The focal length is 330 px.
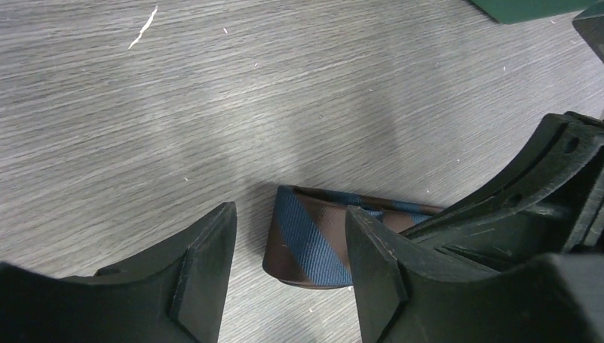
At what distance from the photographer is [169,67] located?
0.554 feet

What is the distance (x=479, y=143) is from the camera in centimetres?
30.3

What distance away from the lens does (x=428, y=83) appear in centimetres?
26.3

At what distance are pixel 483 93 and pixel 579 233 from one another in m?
0.19

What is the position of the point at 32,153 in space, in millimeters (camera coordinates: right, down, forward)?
(-124, -8, 145)

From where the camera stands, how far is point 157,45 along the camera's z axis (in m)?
0.17

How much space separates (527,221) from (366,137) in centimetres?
11.2

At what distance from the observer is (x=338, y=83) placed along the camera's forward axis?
0.22 metres

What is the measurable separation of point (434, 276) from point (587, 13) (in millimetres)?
161

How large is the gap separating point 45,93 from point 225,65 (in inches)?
3.41

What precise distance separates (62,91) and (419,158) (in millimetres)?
241

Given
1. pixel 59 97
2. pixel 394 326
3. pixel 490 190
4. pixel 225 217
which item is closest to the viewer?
pixel 394 326

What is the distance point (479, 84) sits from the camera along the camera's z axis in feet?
0.97

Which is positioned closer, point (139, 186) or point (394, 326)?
point (394, 326)

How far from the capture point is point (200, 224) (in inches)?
4.51

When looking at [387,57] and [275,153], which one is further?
[387,57]

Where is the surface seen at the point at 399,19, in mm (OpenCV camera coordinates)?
(72, -113, 241)

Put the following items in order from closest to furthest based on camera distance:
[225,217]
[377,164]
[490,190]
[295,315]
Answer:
[225,217] → [490,190] → [295,315] → [377,164]

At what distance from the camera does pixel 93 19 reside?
15.0 cm

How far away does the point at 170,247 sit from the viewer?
0.299ft

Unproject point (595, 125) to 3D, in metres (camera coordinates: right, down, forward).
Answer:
(0.132, -0.020, 0.148)

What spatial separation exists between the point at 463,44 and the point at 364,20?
108 mm

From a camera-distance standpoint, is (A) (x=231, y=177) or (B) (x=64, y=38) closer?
(B) (x=64, y=38)
